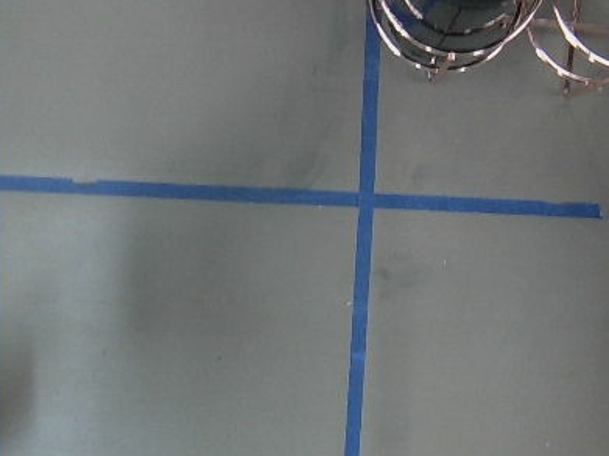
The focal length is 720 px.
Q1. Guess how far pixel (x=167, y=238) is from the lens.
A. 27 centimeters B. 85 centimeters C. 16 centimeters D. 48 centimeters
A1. D.

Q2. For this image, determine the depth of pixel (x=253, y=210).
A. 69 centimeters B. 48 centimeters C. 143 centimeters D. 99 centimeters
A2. B.

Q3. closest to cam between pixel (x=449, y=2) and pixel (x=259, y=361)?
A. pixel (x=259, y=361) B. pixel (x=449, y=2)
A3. B.

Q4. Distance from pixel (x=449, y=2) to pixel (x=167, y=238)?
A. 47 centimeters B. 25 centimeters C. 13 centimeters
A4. B.

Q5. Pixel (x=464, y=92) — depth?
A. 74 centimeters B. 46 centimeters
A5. B.

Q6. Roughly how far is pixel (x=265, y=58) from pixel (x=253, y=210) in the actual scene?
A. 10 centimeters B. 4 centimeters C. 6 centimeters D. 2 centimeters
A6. A.

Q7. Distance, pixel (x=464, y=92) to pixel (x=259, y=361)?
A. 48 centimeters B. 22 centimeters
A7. B.

